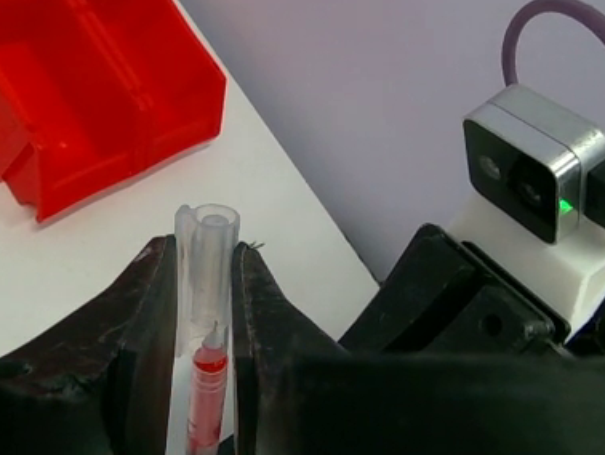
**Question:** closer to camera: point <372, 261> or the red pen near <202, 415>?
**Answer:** red pen near <202, 415>

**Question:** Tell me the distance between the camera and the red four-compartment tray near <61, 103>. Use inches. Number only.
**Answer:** 21.9

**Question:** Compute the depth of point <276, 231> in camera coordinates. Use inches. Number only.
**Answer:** 27.5

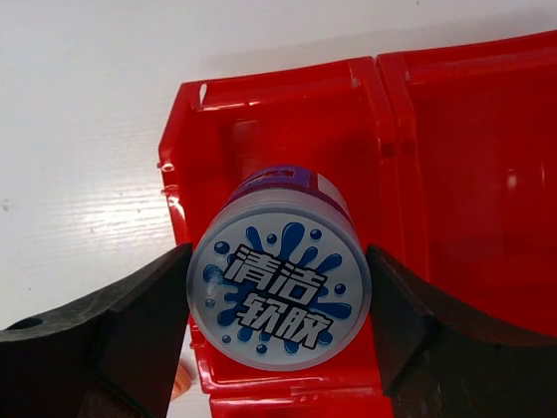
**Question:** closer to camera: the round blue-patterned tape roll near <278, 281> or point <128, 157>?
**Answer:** round blue-patterned tape roll near <278, 281>

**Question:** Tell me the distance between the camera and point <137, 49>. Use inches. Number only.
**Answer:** 10.8

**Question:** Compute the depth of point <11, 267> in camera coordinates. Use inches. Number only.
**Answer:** 12.2

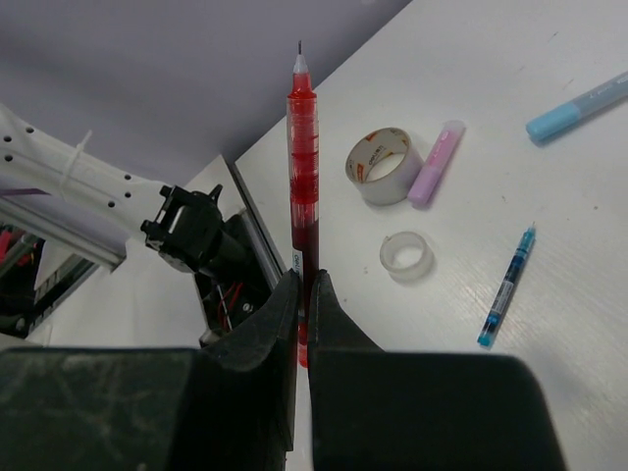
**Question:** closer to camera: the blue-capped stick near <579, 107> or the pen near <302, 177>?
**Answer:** pen

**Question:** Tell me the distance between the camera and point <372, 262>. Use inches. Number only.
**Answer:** 17.0

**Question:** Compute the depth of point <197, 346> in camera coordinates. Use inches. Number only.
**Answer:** 20.3

